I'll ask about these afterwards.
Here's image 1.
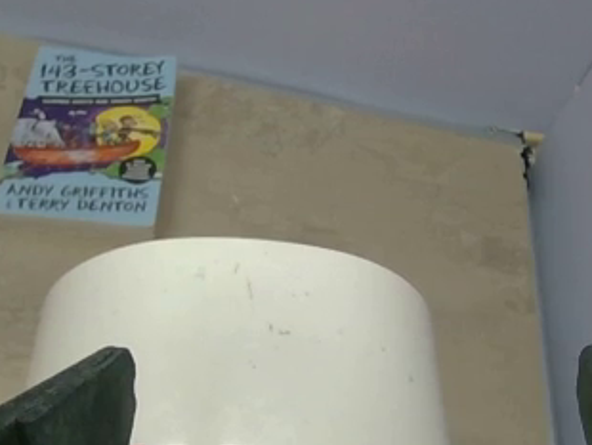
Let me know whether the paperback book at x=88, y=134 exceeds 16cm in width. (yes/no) No
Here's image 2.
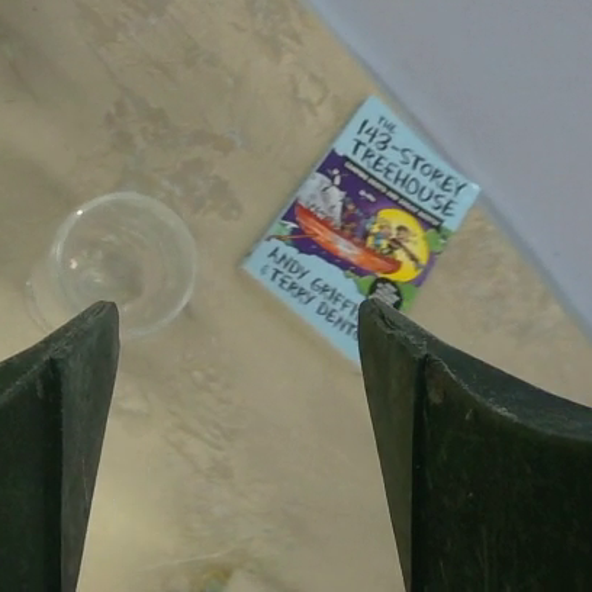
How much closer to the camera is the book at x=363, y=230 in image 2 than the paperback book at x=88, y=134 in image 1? 19.0cm
